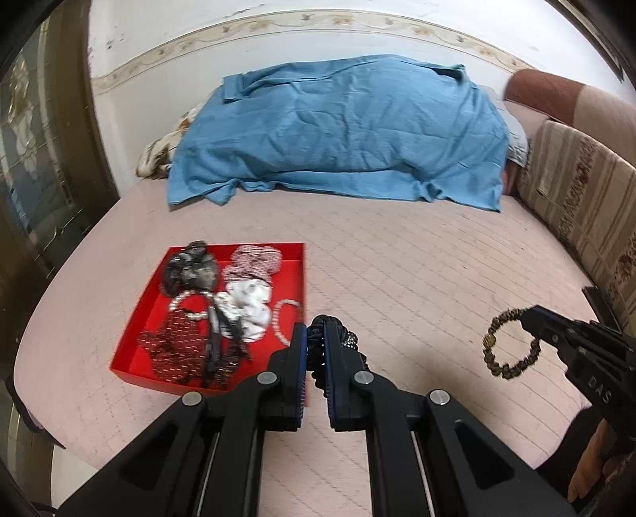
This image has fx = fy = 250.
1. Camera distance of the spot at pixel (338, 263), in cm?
around 39.1 centimetres
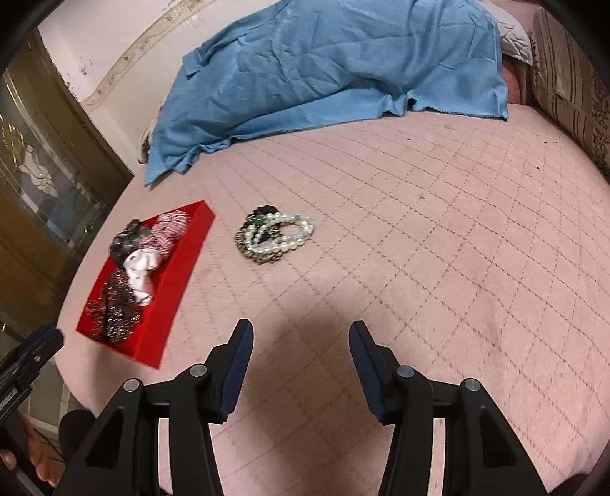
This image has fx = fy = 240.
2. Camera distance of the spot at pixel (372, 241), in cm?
around 22.3 centimetres
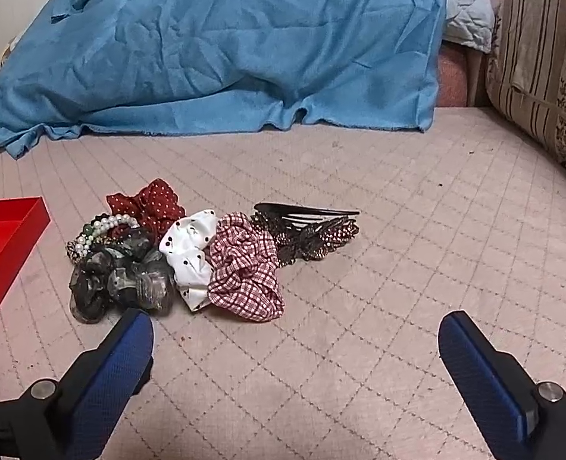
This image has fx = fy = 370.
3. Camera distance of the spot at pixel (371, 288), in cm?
around 30.5 centimetres
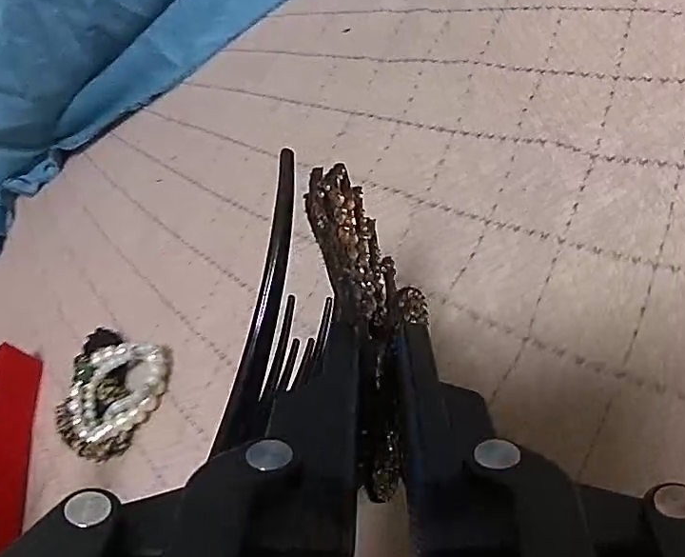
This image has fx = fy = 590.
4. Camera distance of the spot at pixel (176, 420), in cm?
around 27.1 centimetres
